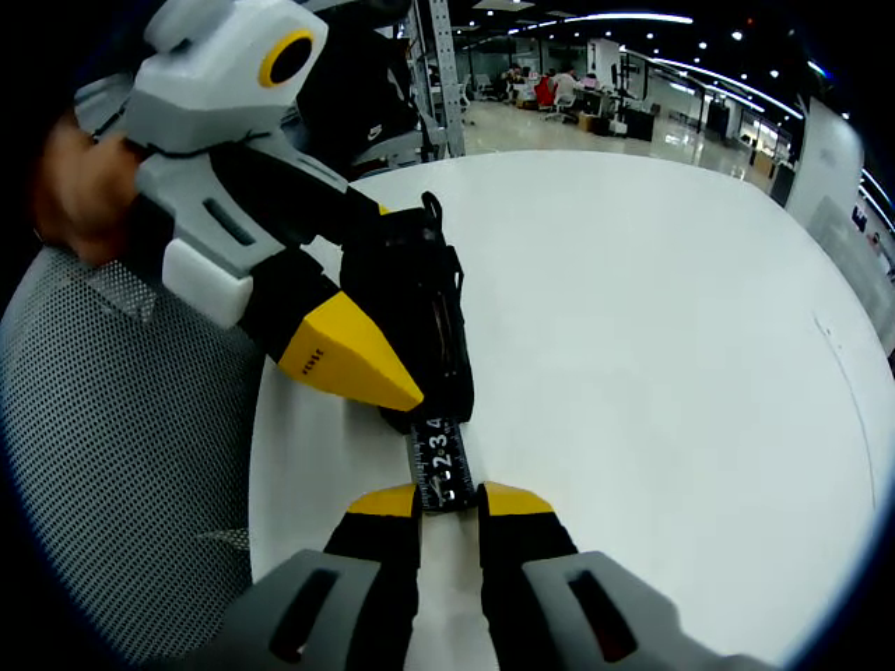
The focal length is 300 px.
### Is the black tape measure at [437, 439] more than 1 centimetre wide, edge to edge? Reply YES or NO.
YES

